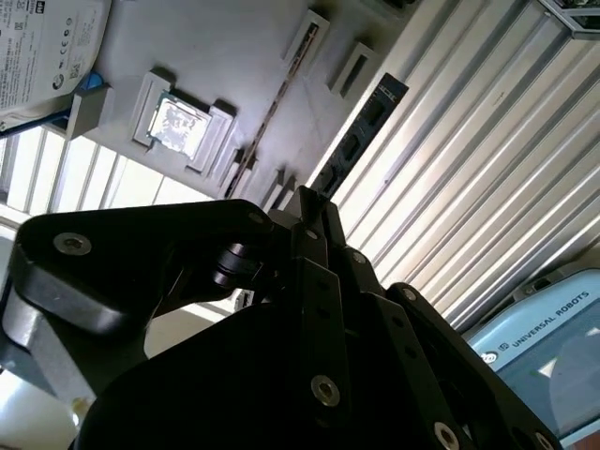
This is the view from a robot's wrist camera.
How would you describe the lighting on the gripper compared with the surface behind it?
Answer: The gripper is dark and shadowed, while parts of the ridged metal surface behind it are brightly lit.
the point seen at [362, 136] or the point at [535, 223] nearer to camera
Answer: The point seen at [362, 136], by the look of it.
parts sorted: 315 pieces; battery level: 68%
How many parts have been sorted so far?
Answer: 315 pieces
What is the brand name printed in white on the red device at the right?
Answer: The device is blue, reading Universal Robots
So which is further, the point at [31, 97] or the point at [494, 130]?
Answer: I'd go with the point at [494, 130].
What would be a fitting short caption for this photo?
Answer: Black robot gripper above a workbench
